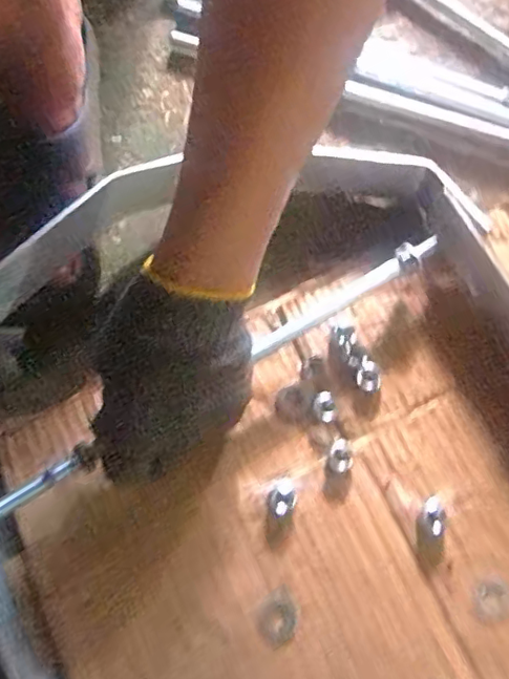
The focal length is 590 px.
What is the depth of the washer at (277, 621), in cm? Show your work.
Endpoints: (278, 589), (278, 647)
Real size ≈ 3.8 cm
Size in pixels = 647 - 589 = 58 px
Distance from the camera = focal length * real size / size in pixels = 590 * 3.8 / 58 = 38.7 cm
